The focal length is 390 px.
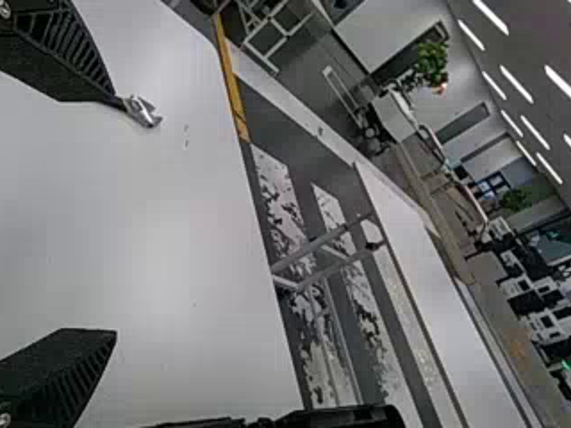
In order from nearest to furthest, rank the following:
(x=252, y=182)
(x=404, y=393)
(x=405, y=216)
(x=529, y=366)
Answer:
(x=405, y=216) < (x=252, y=182) < (x=404, y=393) < (x=529, y=366)

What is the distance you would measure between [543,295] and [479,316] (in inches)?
139.60

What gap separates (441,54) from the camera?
7.255 m

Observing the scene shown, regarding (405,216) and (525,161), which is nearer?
(405,216)

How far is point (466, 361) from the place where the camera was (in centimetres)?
120.4

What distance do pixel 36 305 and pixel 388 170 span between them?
19.521 feet

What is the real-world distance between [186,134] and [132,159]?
0.496 feet

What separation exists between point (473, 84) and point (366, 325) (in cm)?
710.6

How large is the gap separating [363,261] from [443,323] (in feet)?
6.315

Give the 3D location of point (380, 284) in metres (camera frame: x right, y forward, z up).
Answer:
(0.763, 3.195, -0.570)

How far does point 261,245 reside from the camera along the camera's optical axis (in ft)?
2.045

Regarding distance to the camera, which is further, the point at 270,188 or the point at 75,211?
the point at 270,188

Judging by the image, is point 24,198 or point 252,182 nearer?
point 24,198

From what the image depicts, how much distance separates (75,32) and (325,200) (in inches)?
119.94

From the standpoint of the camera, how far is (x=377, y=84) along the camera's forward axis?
8.212m

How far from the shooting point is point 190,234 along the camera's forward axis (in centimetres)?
49.9

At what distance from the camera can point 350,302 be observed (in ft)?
8.437

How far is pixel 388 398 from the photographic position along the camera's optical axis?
7.472ft

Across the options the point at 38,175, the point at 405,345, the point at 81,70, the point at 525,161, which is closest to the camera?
the point at 81,70

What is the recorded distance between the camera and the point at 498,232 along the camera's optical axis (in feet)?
26.650

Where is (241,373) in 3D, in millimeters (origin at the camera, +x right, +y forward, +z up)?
(-51, 444, -184)

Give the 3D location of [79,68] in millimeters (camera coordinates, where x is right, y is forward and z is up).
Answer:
(-80, 144, 56)

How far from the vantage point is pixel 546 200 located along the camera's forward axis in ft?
26.267
